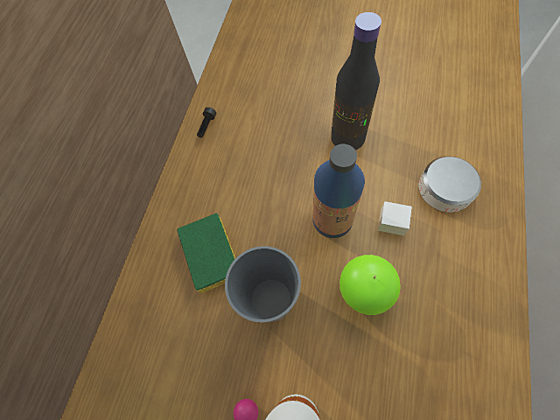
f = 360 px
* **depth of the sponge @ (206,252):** 53.9 cm
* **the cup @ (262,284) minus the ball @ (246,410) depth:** 8.9 cm
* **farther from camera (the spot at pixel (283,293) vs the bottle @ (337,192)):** The spot at pixel (283,293)
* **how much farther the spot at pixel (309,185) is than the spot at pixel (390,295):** 14.2 cm
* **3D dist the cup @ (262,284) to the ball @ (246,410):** 16.4 cm
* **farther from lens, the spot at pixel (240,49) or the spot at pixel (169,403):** The spot at pixel (240,49)
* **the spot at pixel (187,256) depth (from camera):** 53.9 cm
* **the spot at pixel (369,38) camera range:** 43.1 cm
